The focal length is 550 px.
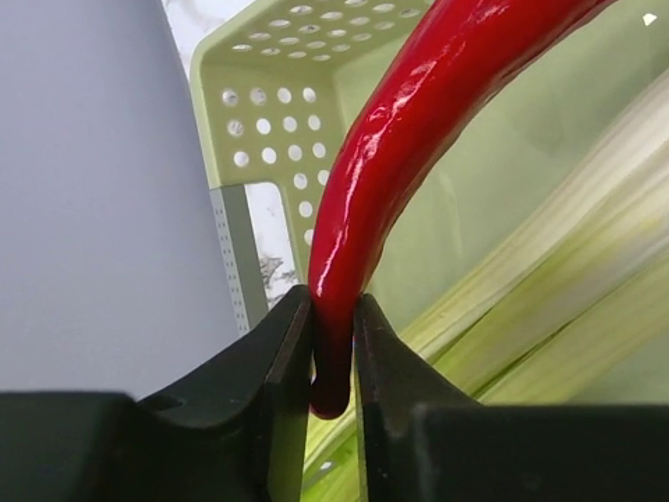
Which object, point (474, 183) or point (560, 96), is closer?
point (560, 96)

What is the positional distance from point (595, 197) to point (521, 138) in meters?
0.079

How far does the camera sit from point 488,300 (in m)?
0.173

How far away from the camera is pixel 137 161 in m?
0.444

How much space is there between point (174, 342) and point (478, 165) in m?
0.276

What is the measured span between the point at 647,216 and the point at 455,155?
121 mm

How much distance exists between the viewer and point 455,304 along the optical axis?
183 millimetres

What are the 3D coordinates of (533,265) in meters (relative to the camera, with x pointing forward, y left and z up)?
(0.164, -0.060, -0.004)

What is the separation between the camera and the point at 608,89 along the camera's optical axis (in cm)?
19.5

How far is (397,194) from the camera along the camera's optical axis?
11.5cm

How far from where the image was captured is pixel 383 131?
0.106 m

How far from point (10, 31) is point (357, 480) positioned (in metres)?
0.424

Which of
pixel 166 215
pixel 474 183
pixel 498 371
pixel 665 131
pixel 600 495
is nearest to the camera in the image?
pixel 600 495

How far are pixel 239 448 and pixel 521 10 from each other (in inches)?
3.05

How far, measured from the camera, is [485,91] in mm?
99

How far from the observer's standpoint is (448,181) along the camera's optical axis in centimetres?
25.8

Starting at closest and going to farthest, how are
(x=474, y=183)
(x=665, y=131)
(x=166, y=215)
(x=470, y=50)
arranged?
(x=470, y=50)
(x=665, y=131)
(x=474, y=183)
(x=166, y=215)

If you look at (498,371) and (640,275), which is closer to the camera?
(640,275)

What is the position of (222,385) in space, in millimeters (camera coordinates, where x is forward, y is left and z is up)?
(83, 17, -20)

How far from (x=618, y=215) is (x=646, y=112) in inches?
1.19

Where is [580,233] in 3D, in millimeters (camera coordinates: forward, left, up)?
(152, -70, 5)

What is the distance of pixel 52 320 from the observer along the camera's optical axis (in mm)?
375

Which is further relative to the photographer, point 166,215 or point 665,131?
point 166,215
